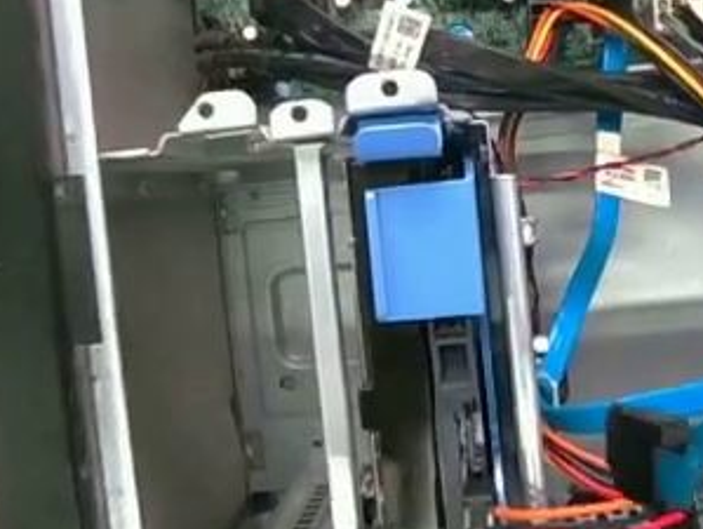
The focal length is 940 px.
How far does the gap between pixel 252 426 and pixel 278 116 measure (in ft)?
0.625

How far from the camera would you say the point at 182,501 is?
0.267 metres

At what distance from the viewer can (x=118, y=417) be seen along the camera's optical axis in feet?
0.600

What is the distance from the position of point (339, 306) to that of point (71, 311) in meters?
0.051

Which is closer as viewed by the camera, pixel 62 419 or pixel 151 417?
pixel 62 419

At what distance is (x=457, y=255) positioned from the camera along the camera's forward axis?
181mm

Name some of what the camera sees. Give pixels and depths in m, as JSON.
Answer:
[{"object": "disk", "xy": [433, 344], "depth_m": 0.188}]

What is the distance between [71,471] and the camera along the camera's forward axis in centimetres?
17.9

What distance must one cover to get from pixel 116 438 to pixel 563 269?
19.7cm

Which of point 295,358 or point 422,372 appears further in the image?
point 295,358

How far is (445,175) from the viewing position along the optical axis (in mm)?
185

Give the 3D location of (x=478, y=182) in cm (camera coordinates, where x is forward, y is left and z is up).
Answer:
(18.7, -2.6, 1.7)

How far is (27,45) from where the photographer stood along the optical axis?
0.173 metres

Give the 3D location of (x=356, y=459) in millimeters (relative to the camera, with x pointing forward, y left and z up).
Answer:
(194, -1, -40)

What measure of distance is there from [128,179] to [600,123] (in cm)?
13.5

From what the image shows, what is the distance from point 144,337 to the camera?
0.830ft

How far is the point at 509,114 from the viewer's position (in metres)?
0.264

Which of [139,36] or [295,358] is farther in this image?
[295,358]
